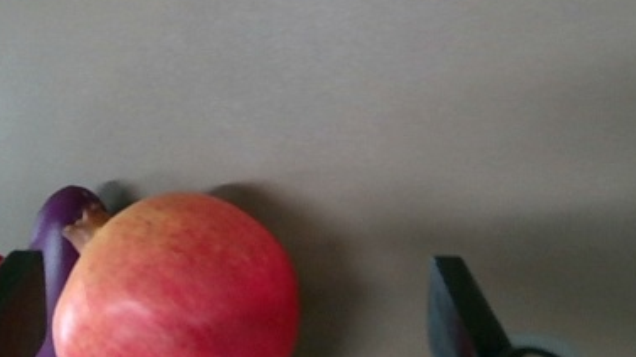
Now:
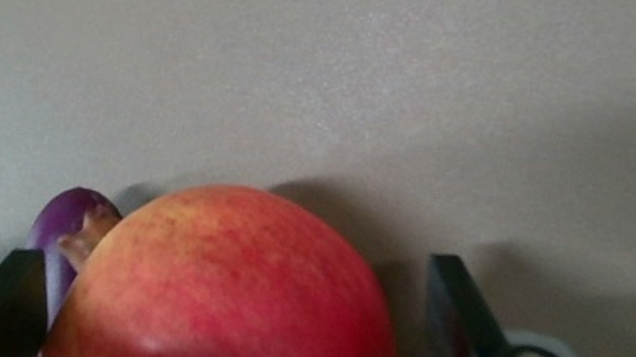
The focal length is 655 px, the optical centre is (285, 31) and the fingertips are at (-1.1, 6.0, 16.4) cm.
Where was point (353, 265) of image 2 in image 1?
[271, 250]
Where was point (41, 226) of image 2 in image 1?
[44, 217]
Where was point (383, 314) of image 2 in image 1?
[290, 281]
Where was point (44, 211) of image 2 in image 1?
[46, 205]
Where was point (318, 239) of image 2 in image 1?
[248, 234]
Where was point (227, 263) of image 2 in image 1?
[186, 253]
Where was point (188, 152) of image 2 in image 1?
[156, 155]
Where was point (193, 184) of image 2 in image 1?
[162, 187]
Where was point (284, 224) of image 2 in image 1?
[225, 224]
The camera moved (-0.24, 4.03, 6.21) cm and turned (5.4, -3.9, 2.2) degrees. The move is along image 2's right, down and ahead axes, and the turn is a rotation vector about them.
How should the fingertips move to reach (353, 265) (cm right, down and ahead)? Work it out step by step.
Match in image 1: (271, 250)
Lens distortion: small
Without the rotation = (271, 250) rotated by (-5.4, 3.9, -2.2) degrees = (326, 321)
Shift in y = 321 - 265 = 56 px
Pixels from centre = 321 - 31 = 290 px
Depth = (focal length * move down - pixels from centre * move ahead) / shift = (655 * 4.03 - 290 * 6.21) / 56 = (2639.65 - 1800.9) / 56 = 838.75 / 56 = 15.0 cm
Right of the camera = (x - centre x) * depth / focal length = (353 - 285) * 15.0 / 655 = 1.6 cm
Down from the camera = (y - centre y) * depth / focal length = (265 - 31) * 15.0 / 655 = 5.4 cm
From the fingertips = (right, down, depth) - fingertips = (1.6, 5.4, 15.0) - (-1.1, 6.0, 16.4) = (2.7, -0.6, -1.4) cm
Between the fingers? maybe
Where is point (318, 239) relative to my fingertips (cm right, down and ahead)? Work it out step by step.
Match in image 1: (248, 234)
Lens distortion: small
Without the rotation = (248, 234) rotated by (-5.4, 3.9, -2.2) degrees = (301, 304)
Shift in y = 304 - 239 = 65 px
Pixels from centre = 304 - 31 = 273 px
Depth = (focal length * move down - pixels from centre * move ahead) / shift = (655 * 4.03 - 273 * 6.21) / 65 = (2639.65 - 1695.33) / 65 = 944.32 / 65 = 14.5 cm
Right of the camera = (x - centre x) * depth / focal length = (318 - 285) * 14.5 / 655 = 0.7 cm
Down from the camera = (y - centre y) * depth / focal length = (239 - 31) * 14.5 / 655 = 4.6 cm
From the fingertips = (right, down, depth) - fingertips = (0.7, 4.6, 14.5) - (-1.1, 6.0, 16.4) = (1.8, -1.4, -1.9) cm
Between the fingers? maybe
